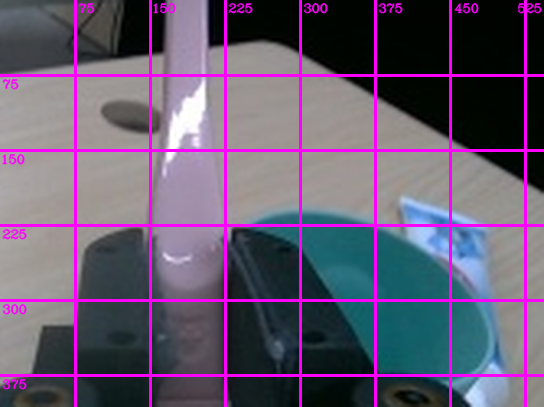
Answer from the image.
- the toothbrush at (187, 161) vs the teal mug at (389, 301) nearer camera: The toothbrush
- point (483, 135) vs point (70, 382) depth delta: 108.0 cm
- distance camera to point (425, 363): 26.5 cm
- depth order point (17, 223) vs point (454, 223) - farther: Point (454, 223)
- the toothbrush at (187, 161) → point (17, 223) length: 28.4 cm
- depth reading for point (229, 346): 10.0 cm
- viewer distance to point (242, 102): 58.2 cm
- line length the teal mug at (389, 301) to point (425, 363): 2.6 cm
